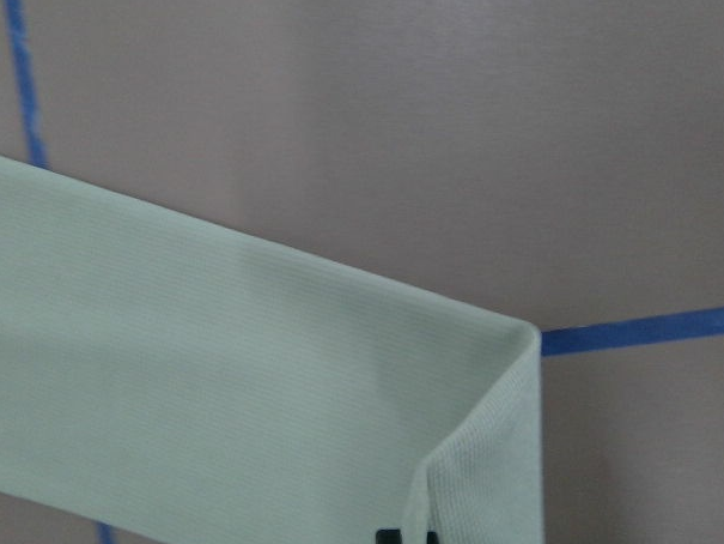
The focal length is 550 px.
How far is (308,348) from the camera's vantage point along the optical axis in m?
0.24

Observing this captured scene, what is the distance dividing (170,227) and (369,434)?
0.422ft

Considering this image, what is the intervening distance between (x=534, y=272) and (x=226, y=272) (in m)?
0.13

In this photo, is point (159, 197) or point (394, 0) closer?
point (394, 0)

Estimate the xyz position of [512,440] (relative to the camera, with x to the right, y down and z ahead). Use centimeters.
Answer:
(5.0, 5.6, 18.5)

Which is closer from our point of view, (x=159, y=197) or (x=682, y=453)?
(x=682, y=453)

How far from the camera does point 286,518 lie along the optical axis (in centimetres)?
24.7

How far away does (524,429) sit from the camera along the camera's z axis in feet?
0.62

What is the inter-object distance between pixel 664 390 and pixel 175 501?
0.22 metres

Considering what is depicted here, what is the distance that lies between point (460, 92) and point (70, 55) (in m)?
0.19

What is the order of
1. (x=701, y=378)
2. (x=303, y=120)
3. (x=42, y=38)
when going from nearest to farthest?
(x=701, y=378) → (x=303, y=120) → (x=42, y=38)

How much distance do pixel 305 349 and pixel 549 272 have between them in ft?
0.35

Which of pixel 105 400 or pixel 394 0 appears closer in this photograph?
pixel 394 0

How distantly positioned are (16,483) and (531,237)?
0.911 feet

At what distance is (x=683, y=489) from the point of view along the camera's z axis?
21.0 cm

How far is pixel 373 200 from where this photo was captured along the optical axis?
0.23 m

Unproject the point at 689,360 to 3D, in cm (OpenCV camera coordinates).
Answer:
(12.2, 3.3, 20.7)

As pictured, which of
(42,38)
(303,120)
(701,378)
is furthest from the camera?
(42,38)

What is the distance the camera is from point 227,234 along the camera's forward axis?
0.809 feet

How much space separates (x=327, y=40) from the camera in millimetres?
232

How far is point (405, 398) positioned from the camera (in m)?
0.23

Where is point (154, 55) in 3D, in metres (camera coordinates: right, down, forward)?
(-0.095, -0.099, 0.251)

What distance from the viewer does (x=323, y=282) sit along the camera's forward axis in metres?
0.24
